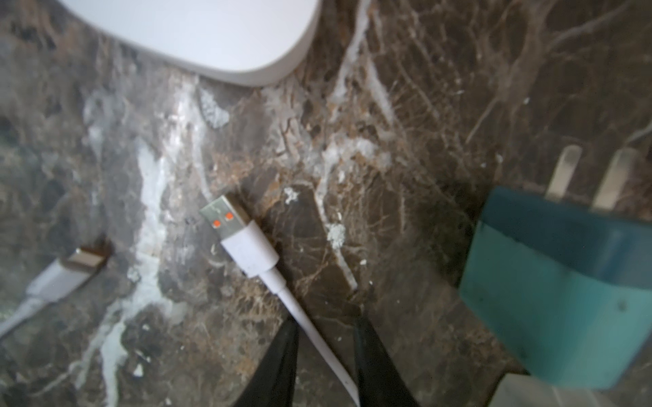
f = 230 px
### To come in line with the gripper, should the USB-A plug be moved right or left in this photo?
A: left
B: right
B: right

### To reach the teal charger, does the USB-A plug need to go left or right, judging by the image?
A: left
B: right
B: right

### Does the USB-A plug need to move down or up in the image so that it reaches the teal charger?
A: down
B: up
A: down

